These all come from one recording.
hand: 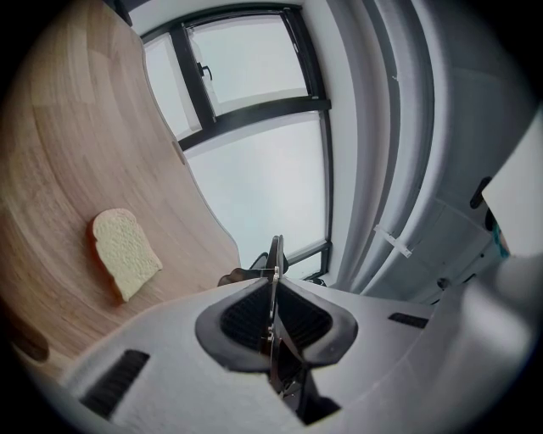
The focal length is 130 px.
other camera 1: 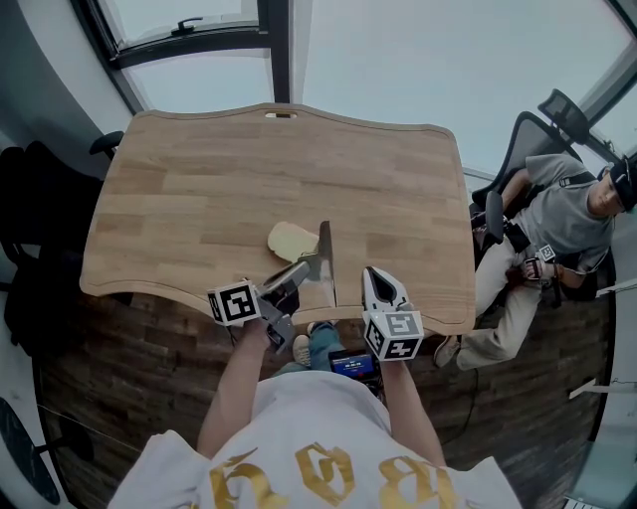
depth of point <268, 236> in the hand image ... 143.2 cm.
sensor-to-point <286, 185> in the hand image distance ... 115.1 cm.
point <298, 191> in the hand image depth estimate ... 122.4 cm.
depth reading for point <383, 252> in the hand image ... 119.0 cm.
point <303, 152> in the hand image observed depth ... 102.3 cm.
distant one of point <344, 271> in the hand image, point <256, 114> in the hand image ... Point <344, 271> in the hand image.
